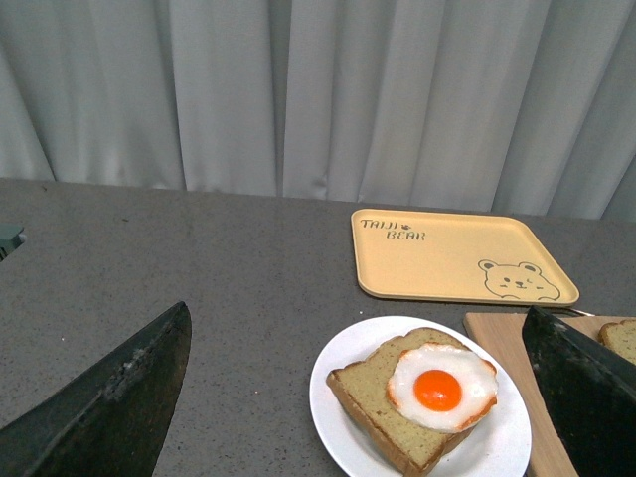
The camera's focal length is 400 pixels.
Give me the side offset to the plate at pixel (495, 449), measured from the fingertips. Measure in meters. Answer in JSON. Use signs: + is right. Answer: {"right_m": 0.143}
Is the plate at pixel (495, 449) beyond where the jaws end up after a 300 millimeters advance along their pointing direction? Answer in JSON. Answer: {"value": false}
